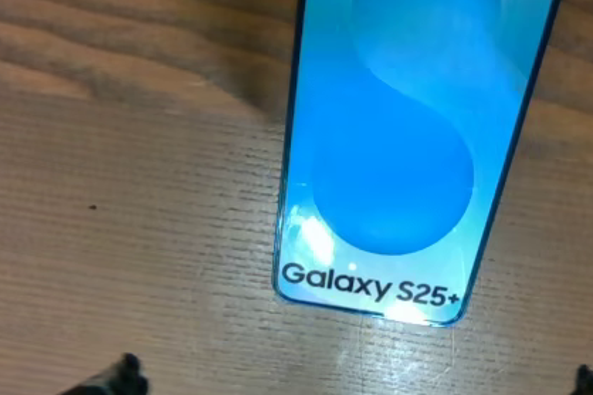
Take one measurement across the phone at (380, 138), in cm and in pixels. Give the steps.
Real size: about 7.5 cm
Opposite edges: (287, 129), (513, 153)
Size in the image = sqrt((513 - 287)^2 + (153 - 129)^2) = 227 px
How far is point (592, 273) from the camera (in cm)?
18.1
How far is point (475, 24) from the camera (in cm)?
13.5
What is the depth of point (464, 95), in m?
0.144
